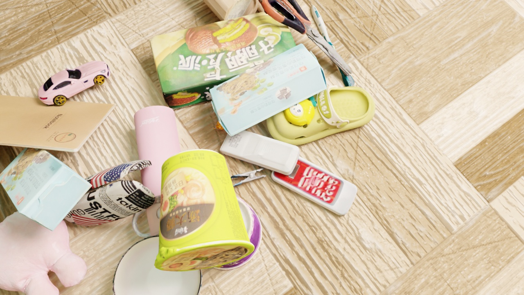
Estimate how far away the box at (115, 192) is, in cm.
54.7
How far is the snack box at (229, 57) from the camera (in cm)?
65.1
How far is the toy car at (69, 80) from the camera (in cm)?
63.6
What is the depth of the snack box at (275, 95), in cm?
59.3
